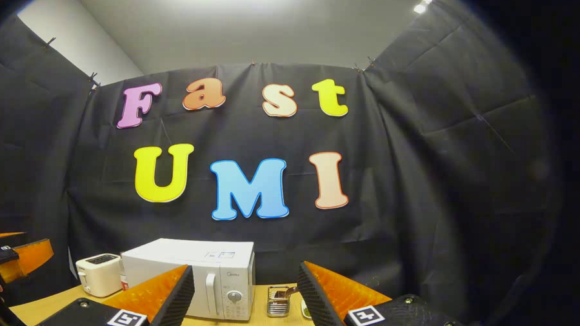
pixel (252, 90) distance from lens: 108.4 centimetres.
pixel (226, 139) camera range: 96.1 centimetres.
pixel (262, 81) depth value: 112.2 centimetres.
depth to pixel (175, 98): 97.7 centimetres.
